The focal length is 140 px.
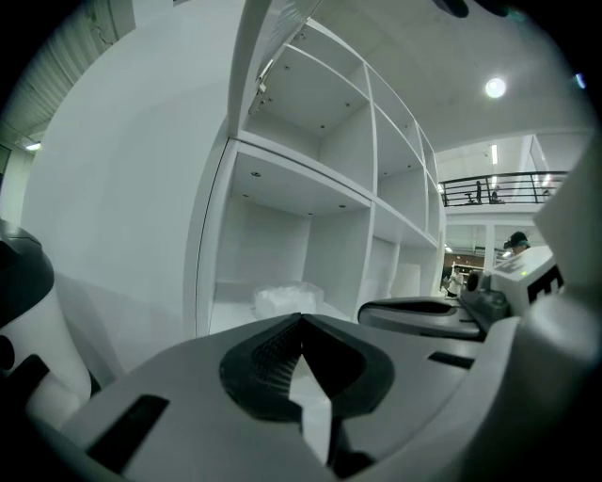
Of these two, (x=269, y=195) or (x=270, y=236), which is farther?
(x=270, y=236)

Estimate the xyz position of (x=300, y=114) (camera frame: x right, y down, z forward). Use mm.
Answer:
(0, -453, 409)

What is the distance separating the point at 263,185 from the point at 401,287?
0.797 meters

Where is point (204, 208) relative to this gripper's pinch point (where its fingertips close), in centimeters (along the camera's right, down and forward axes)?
(-11.7, -9.0, 3.2)

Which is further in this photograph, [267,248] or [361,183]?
[267,248]

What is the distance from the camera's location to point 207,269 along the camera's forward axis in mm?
151

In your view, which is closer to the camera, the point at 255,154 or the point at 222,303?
the point at 255,154

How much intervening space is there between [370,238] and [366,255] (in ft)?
0.121

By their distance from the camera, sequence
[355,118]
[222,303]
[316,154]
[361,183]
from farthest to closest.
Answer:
[316,154], [355,118], [361,183], [222,303]

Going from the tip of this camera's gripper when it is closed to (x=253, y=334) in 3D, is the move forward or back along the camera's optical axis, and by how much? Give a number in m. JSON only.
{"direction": "back", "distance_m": 0.040}

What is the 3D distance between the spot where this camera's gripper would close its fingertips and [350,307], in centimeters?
22.3

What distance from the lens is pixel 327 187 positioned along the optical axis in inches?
8.97

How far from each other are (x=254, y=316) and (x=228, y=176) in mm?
226

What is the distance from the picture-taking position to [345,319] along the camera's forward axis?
0.271 meters

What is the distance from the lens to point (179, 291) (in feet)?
1.130

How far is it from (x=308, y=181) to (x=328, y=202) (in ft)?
0.321

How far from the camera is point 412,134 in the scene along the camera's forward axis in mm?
541

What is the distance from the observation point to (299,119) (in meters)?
0.434

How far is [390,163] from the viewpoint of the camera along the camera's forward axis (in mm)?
563

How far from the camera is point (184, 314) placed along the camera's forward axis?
0.135 metres

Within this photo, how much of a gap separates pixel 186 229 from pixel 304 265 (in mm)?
392

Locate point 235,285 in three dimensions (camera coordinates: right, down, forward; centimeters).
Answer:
(-18.2, 12.5, 36.9)

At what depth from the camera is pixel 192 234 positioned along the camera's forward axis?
0.137 meters

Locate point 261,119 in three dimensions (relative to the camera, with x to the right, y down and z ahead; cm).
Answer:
(-13.8, -42.8, 39.9)

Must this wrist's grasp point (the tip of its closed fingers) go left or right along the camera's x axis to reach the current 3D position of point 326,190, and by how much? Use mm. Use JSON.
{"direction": "right", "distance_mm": 39}

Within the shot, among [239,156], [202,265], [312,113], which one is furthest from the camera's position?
[312,113]

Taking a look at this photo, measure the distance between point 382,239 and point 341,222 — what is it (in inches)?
21.35
